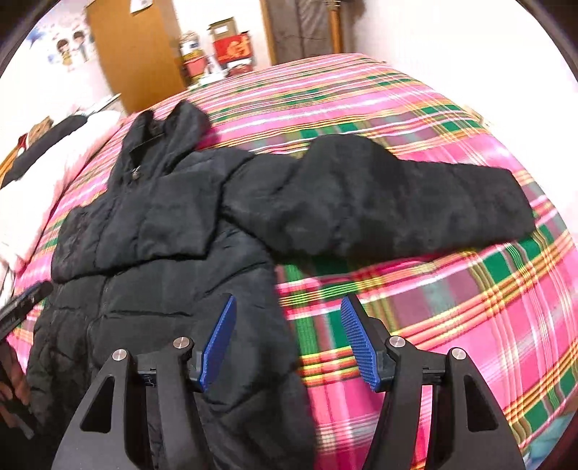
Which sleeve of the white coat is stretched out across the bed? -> The coat on the bed is black, not white, and the sleeve stretched out is the one toward the right of the photo.
how far away is the plaid sheet at (x=451, y=307) from point (x=397, y=71)
Report lengths in cm. -> It comes to 72.9 cm.
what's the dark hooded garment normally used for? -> keeping warm outdoors
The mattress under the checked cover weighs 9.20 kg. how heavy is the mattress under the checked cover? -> It weighs 9.20 kg.
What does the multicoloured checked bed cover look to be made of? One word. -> Fabric
